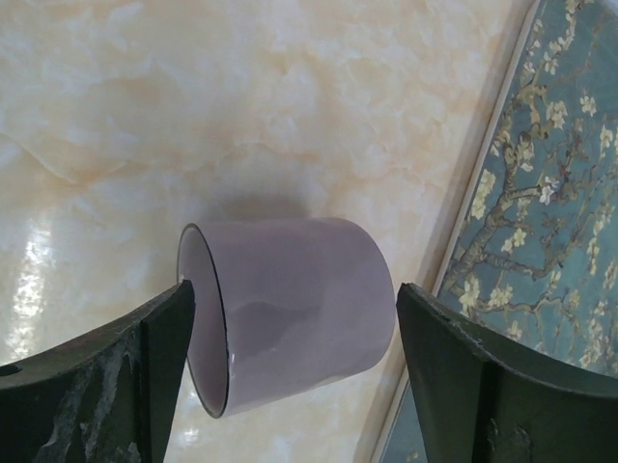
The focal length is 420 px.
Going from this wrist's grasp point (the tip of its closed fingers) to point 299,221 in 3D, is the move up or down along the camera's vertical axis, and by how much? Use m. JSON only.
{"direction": "up", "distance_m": 0.026}

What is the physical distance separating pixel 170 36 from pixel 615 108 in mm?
393

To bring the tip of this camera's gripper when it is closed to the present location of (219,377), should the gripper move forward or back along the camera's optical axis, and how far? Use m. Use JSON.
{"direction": "forward", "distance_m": 0.047}

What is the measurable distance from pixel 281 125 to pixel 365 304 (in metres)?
0.121

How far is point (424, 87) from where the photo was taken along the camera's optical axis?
0.291 meters

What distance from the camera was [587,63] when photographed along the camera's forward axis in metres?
0.359

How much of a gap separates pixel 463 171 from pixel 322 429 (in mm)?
213

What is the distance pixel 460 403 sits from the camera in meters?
0.091

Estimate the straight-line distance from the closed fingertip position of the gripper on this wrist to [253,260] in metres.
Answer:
0.027

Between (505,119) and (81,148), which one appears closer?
(81,148)

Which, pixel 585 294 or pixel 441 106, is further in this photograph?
pixel 585 294

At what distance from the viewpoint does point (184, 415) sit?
24.1 cm

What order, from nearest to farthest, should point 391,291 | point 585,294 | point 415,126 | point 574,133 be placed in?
point 391,291 → point 415,126 → point 574,133 → point 585,294

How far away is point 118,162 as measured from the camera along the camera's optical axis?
0.696 feet

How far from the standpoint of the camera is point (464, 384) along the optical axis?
88mm

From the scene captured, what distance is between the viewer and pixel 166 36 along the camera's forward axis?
0.216m

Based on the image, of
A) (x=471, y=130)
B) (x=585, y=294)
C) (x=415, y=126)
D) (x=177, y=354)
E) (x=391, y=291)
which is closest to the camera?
(x=177, y=354)

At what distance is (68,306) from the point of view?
0.684ft

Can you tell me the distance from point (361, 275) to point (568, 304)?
0.951 feet

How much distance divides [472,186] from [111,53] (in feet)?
0.814

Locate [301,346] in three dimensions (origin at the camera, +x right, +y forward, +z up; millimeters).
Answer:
(-3, 171, -47)

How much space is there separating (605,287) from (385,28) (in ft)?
1.092

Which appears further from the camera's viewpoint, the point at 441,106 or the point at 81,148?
the point at 441,106

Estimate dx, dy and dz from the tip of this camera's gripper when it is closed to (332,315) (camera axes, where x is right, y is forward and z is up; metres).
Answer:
(0.015, 0.029, -0.015)

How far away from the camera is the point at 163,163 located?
22.2cm

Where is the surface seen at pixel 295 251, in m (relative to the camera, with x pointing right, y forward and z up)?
(-0.006, 0.178, -0.008)

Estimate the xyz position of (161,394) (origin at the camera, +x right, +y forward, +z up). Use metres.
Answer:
(-0.040, 0.112, -0.044)
